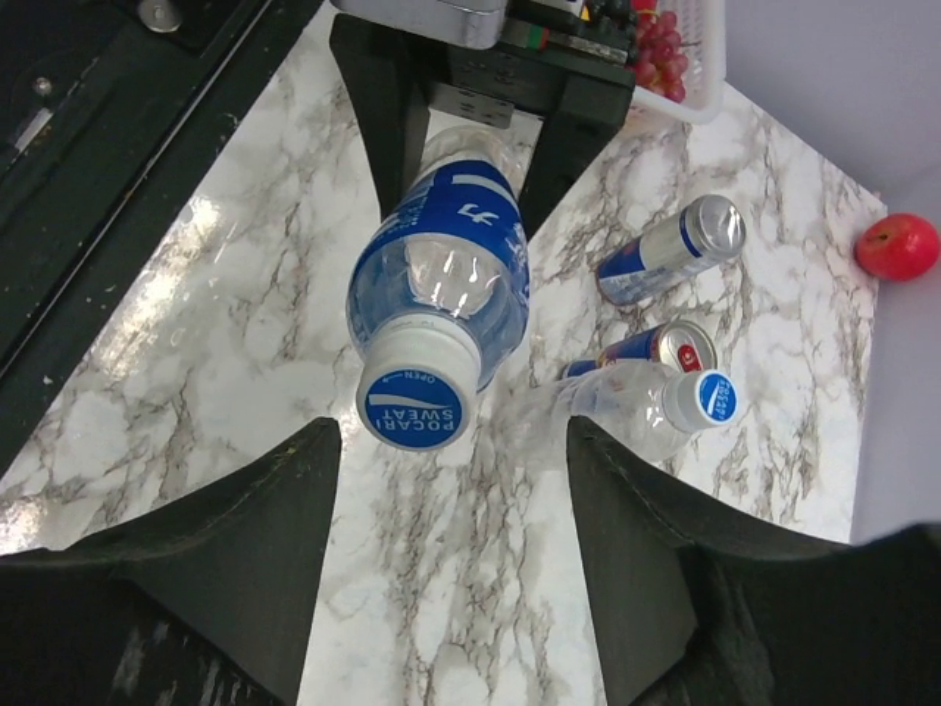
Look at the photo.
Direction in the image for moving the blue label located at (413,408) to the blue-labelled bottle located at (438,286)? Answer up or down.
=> Up
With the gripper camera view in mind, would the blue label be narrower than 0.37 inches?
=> No
